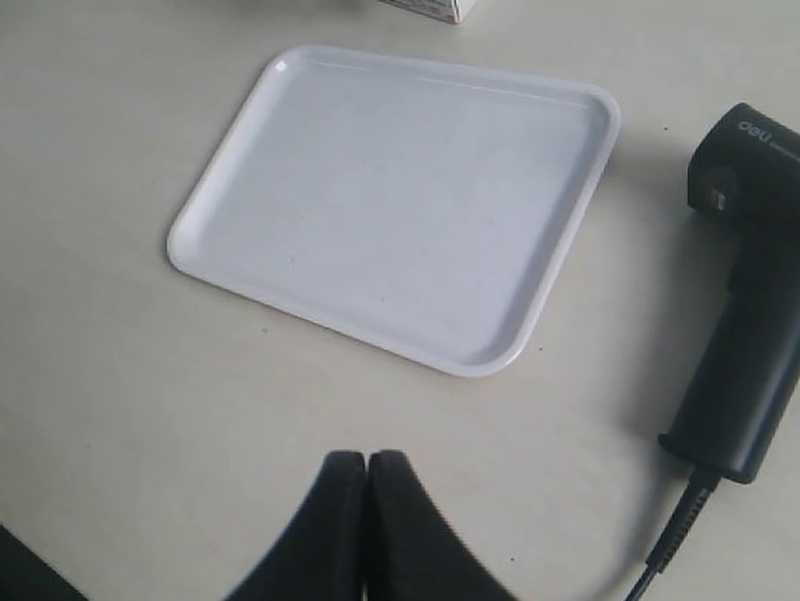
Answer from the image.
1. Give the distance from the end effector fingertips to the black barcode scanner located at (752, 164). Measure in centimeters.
~26.5 cm
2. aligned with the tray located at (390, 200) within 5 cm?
yes
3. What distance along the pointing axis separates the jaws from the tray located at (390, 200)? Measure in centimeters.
~33.6 cm
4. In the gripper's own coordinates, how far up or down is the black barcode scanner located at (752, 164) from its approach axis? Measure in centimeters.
up: 2.7 cm
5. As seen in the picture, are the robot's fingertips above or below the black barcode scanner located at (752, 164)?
below
